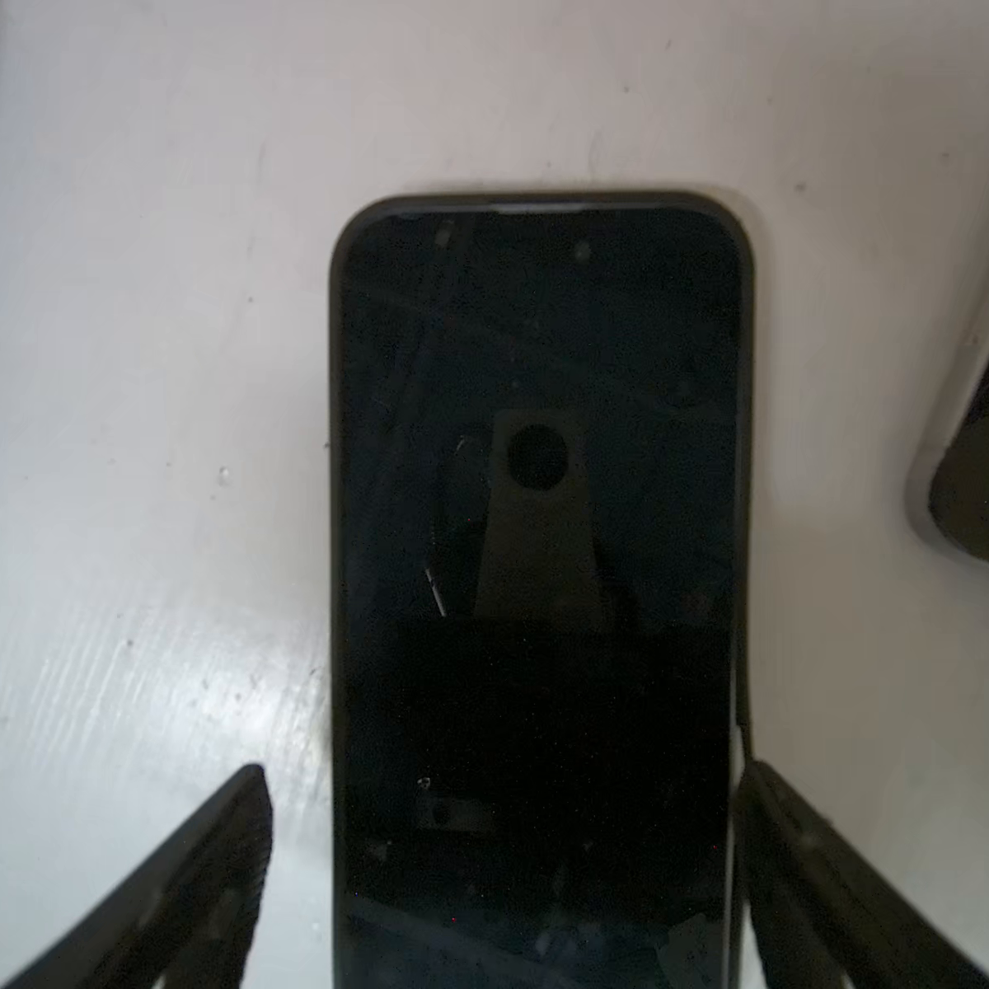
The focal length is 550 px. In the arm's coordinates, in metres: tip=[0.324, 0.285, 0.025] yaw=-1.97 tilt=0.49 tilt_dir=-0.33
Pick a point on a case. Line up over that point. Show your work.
Case: at (336, 513)
Going straight down, the gripper lands at: (498, 779)
Offset right in the picture ≈ -0.030 m
Offset up in the picture ≈ 0.046 m
Picture right, in the arm's axes = (cos(yaw), sin(yaw)) = (cos(-1.97), sin(-1.97)) = (-0.389, -0.921)
Picture up, in the arm's axes = (-sin(yaw), cos(yaw)) = (0.921, -0.389)
Move = offset right × picture right + offset up × picture up = -0.030 × (-0.389, -0.921) + 0.046 × (0.921, -0.389) = (0.054, 0.010) m
New position = tip + move = (0.324, 0.285) + (0.054, 0.010) = (0.378, 0.295) m
Distance to move = √(0.054² + 0.010²) = 0.055 m
Lined up before moving (within 0.02 m)? 0.055 ≥ 0.02, so no
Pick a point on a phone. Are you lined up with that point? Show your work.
Phone: at (538, 513)
Going straight down, the gripper lands at: (498, 779)
Offset right in the picture ≈ 0.007 m
Offset up in the picture ≈ 0.045 m
Picture right, in the arm's axes = (cos(yaw), sin(yaw)) = (cos(-1.97), sin(-1.97)) = (-0.389, -0.921)
Picture up, in the arm's axes = (-sin(yaw), cos(yaw)) = (0.921, -0.389)
Move = offset right × picture right + offset up × picture up = 0.007 × (-0.389, -0.921) + 0.045 × (0.921, -0.389) = (0.039, -0.024) m
New position = tip + move = (0.324, 0.285) + (0.039, -0.024) = (0.363, 0.261) m
Distance to move = √(0.039² + (-0.024)²) = 0.046 m
Lined up (within 0.02 m)? 0.046 ≥ 0.02, so no
